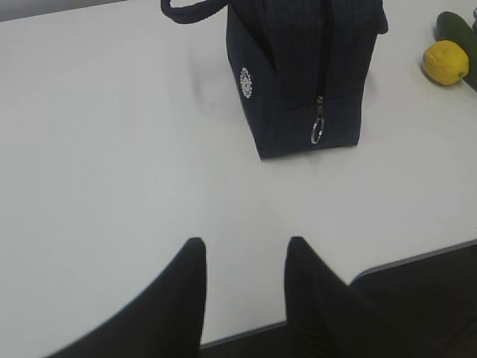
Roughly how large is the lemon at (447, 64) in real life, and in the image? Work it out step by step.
True span ~ 5.7 cm
Edge pixels: (432, 45), (459, 80)
Span in pixels = sqrt((459 - 432)**2 + (80 - 45)**2) = 44 px
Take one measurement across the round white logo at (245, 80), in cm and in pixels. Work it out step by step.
True span ~ 3.3 cm
Edge pixels: (244, 68), (247, 97)
Span in pixels = sqrt((247 - 244)**2 + (97 - 68)**2) = 29 px
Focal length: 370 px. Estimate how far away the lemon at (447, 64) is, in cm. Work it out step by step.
Distance from the camera = focal length * true span / span in pixels = 370 * 5.7 / 44 = 47.9 cm
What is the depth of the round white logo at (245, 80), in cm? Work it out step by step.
Distance from the camera = focal length * true span / span in pixels = 370 * 3.3 / 29 = 42.1 cm
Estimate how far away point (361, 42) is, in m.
0.321
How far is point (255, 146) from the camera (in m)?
0.432
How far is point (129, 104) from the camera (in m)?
0.478
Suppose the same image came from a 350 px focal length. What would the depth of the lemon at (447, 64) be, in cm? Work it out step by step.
Distance from the camera = focal length * true span / span in pixels = 350 * 5.7 / 44 = 45.3 cm
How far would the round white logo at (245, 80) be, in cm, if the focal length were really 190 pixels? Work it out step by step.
Distance from the camera = focal length * true span / span in pixels = 190 * 3.3 / 29 = 21.6 cm
